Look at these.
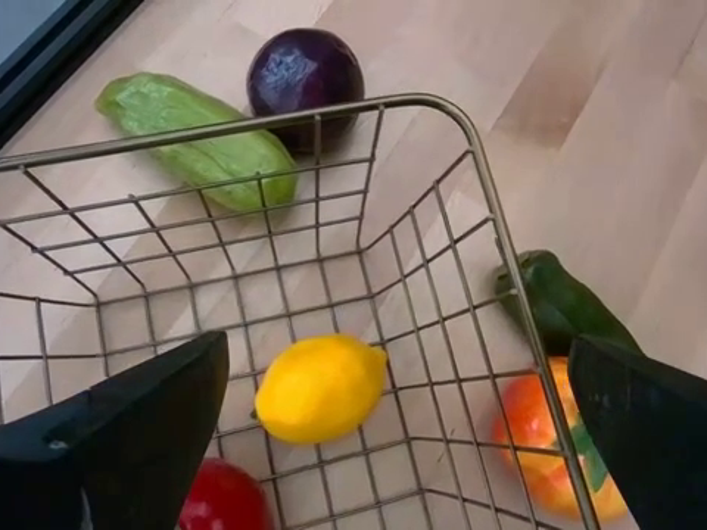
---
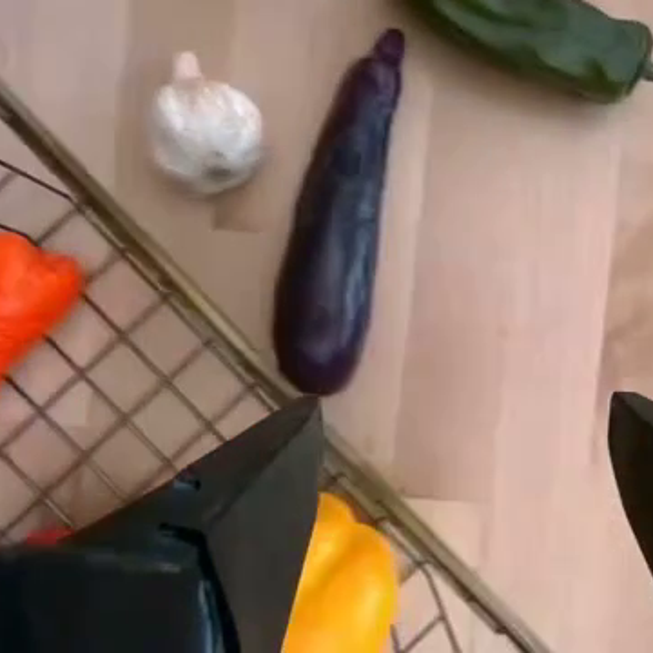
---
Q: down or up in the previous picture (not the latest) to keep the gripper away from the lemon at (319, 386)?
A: up
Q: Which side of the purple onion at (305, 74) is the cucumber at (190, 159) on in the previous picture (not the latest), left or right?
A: left
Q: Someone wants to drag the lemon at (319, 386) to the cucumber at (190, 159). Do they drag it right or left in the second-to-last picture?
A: left
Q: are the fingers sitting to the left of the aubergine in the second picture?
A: No
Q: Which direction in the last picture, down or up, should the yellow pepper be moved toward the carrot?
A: up
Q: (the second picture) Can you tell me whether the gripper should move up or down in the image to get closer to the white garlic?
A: up
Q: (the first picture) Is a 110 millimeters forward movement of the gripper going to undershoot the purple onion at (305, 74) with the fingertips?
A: Yes
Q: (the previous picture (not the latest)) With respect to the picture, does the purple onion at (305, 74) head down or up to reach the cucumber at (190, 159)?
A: down
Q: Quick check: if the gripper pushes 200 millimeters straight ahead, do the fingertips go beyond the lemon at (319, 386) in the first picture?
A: Yes
